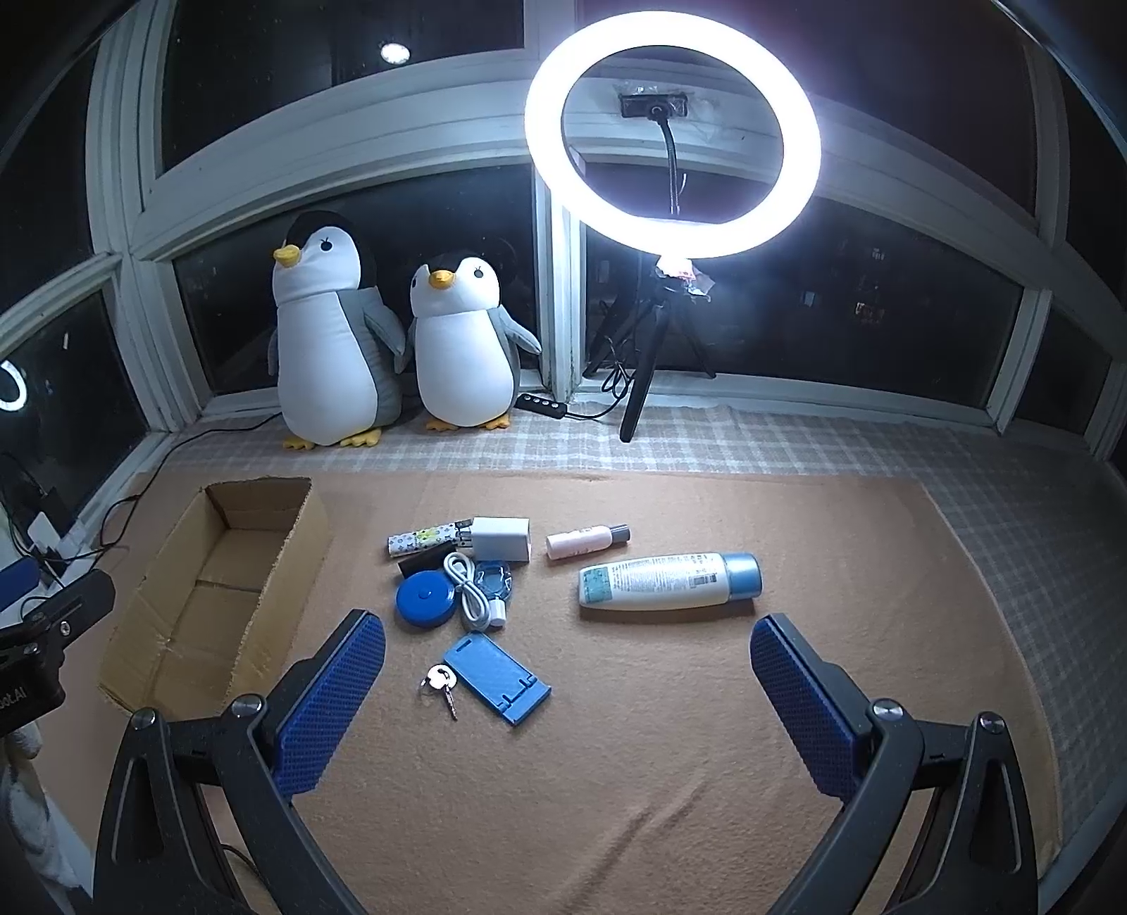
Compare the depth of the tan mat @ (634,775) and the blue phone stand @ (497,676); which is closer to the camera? tan mat
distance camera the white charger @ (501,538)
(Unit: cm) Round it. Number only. 35
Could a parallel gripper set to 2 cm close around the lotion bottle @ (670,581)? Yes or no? no
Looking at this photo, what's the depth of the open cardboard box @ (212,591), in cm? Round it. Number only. 32
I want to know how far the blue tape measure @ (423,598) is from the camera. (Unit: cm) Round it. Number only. 32
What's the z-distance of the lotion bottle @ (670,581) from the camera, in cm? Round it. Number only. 32
